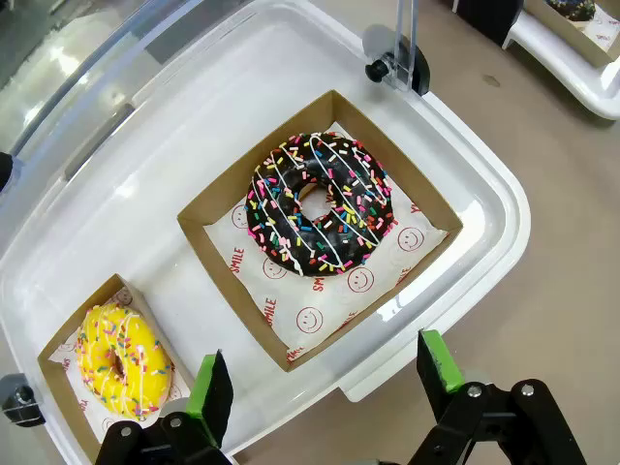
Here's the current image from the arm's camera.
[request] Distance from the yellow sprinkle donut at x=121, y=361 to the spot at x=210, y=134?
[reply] Best guess: 7.6 inches.
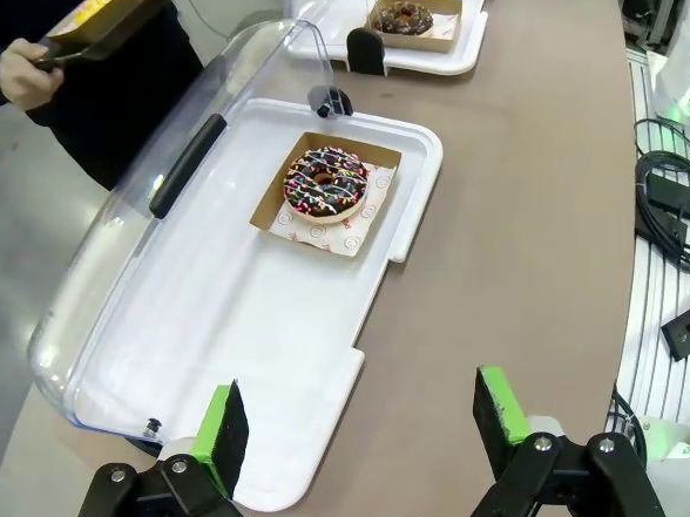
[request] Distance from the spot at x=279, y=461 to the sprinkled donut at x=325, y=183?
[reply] Best guess: 11.9 inches.
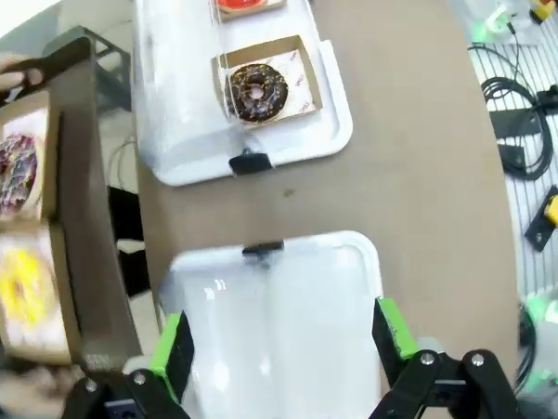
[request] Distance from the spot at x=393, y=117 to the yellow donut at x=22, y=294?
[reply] Best guess: 21.4 inches.
